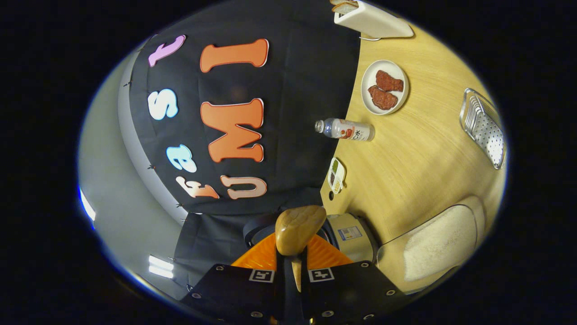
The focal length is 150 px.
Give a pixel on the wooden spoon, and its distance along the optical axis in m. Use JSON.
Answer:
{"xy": [299, 230], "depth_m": 0.088}

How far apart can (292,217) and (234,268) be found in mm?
57

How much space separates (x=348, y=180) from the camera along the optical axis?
22.66 inches

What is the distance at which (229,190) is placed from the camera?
96.1 centimetres

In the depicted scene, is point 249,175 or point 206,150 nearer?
point 206,150

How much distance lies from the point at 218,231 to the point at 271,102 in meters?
1.333

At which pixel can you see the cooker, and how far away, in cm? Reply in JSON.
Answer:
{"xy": [349, 234], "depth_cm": 30.5}

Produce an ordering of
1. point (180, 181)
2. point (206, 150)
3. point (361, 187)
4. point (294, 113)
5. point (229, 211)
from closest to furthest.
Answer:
point (361, 187) → point (294, 113) → point (206, 150) → point (180, 181) → point (229, 211)

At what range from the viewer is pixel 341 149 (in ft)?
2.154

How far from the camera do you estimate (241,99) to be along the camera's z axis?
530mm

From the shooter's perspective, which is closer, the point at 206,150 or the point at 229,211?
the point at 206,150

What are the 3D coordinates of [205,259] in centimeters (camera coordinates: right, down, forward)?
(-72.3, 90.9, 81.5)

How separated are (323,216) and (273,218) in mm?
300

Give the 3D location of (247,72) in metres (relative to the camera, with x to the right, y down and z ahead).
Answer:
(-0.171, -0.421, 0.447)

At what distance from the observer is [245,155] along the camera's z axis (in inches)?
29.29

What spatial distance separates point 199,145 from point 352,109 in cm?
78.0

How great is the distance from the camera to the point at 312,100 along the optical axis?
0.558m

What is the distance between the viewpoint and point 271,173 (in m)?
0.875

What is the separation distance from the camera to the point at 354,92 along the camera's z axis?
1.562 ft
